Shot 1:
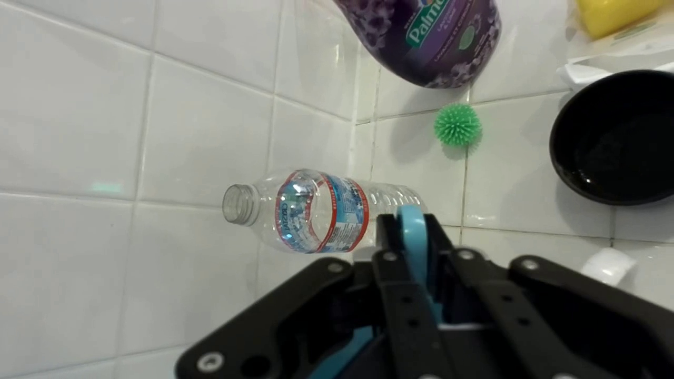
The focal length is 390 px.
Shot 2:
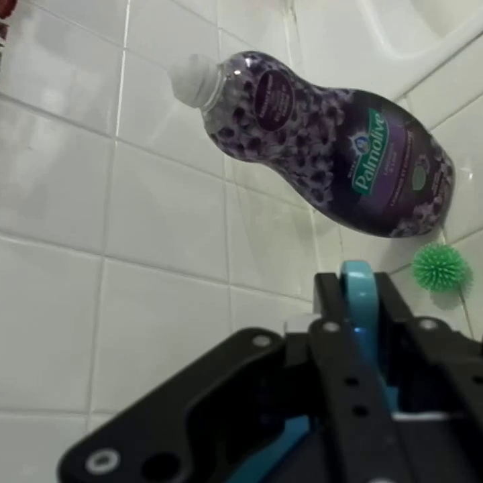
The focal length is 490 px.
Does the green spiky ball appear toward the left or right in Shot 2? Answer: Right
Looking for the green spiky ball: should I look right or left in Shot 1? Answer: Right
